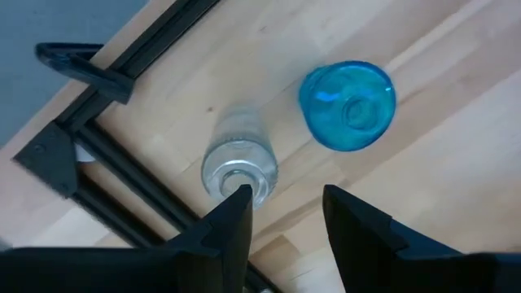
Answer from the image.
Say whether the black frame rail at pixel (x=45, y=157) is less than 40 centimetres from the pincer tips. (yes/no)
yes
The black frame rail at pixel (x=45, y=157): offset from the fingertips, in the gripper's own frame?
22.8 centimetres to the left; 4.1 centimetres down; 14.5 centimetres forward
